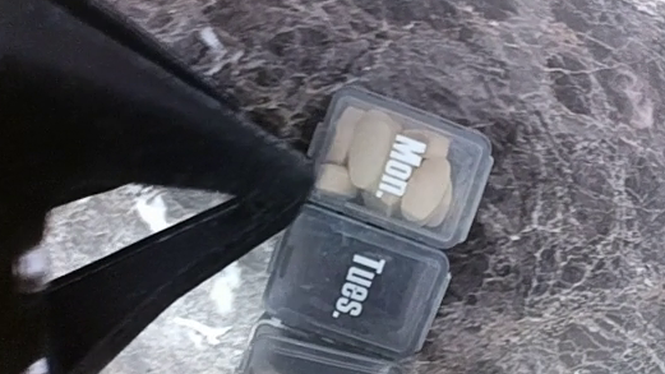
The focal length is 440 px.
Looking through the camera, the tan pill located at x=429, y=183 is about 10 cm away.
